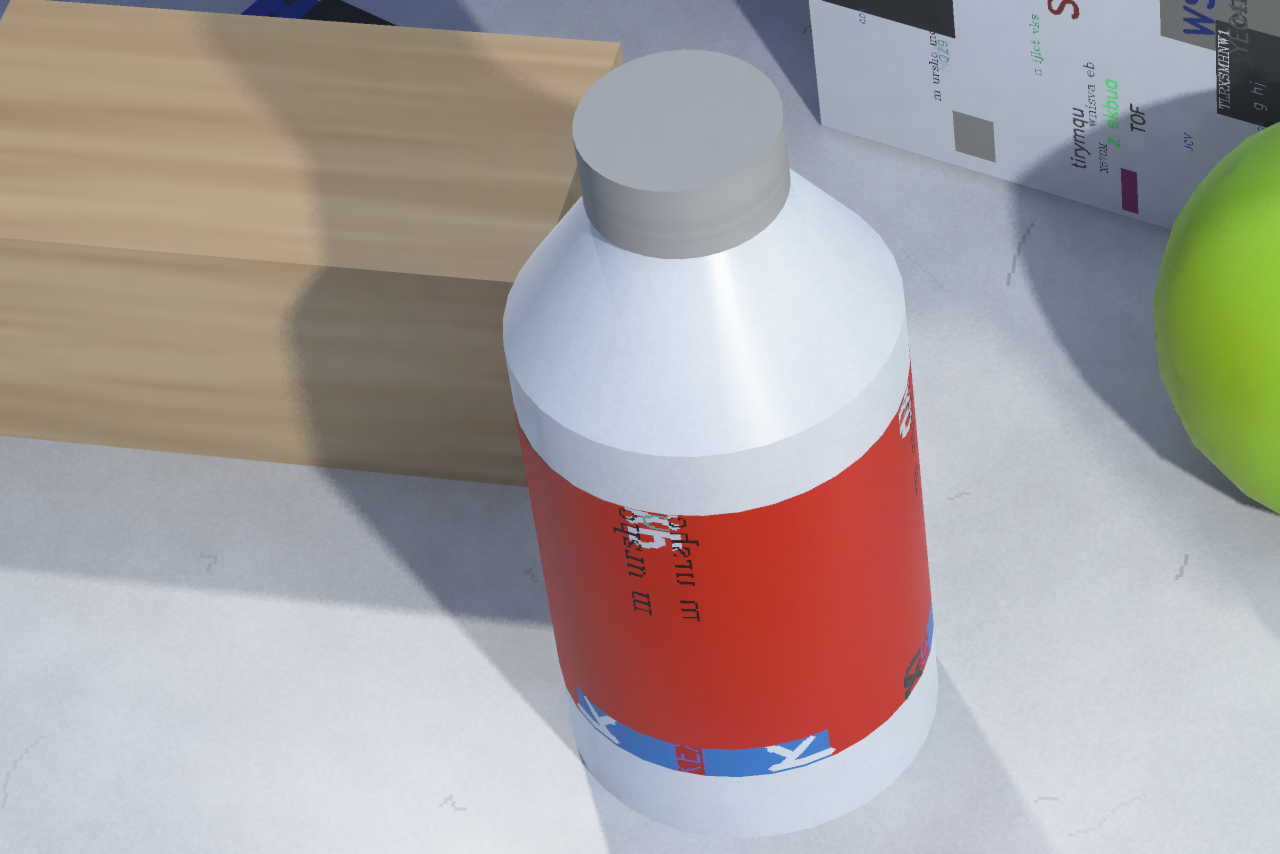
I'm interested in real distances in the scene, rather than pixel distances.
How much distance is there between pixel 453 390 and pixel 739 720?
0.10 metres

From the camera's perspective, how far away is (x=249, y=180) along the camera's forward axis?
29.56 inches

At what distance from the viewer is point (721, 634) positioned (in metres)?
0.67

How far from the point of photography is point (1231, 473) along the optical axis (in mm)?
718

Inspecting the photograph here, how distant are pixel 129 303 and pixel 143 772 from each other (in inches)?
3.17

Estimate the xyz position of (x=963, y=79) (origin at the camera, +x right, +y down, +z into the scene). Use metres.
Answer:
(0.057, -0.061, 0.790)

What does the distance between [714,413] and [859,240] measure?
37 mm

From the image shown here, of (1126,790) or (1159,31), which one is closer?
(1126,790)

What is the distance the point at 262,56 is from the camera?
773 mm

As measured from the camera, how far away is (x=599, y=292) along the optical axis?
644mm

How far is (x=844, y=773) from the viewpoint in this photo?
2.292 ft

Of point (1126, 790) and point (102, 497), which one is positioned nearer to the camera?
point (1126, 790)

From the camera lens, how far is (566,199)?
74.0cm

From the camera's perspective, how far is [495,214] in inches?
29.08

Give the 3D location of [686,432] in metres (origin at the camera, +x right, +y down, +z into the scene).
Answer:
(0.007, 0.001, 0.642)

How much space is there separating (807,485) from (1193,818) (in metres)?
0.09

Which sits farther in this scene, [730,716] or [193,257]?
[193,257]
